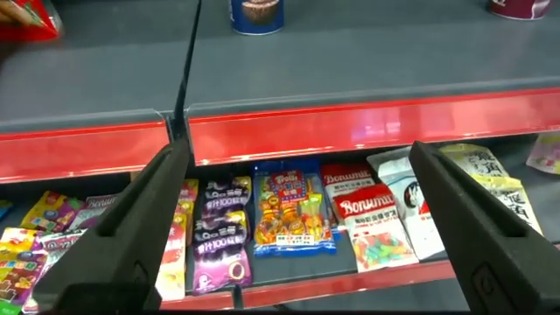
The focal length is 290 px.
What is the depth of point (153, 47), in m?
0.320
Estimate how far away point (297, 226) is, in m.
0.579
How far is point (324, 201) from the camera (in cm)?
62.6
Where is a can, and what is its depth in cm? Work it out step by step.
Pixel: (255, 14)
Opposite edges: (230, 17), (283, 17)
Apparent span = 283 - 230 = 53 px
Actual span: about 6.3 cm
Distance from the camera = focal length * actual span / apparent span = 290 * 6.3 / 53 = 34.5 cm
